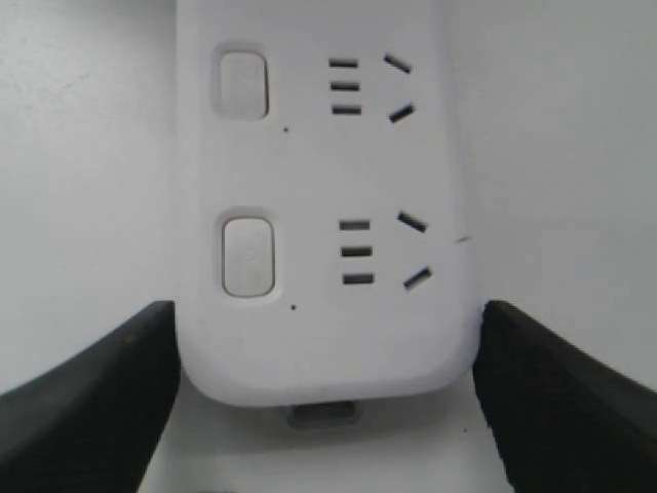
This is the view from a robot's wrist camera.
Query: Depth estimate for the surface at (420, 363), please.
Result: Approx. 11.2 centimetres.
Query: Depth estimate for the surface at (387, 271), please.
Result: Approx. 11.5 centimetres.
Query: Depth estimate for the surface at (190, 273), please.
Result: Approx. 11.0 centimetres.
Query: Depth estimate for the surface at (366, 328), please.
Result: Approx. 11.1 centimetres.
Query: Depth estimate for the surface at (403, 279), please.
Result: Approx. 11.5 centimetres.
Query: Depth estimate for the surface at (620, 37), please.
Result: Approx. 18.3 centimetres.
Query: distance camera the surface at (385, 414)
Result: Approx. 13.8 centimetres.
Query: How distant is the surface at (190, 273) from the surface at (620, 37)?
Result: Approx. 17.2 centimetres.
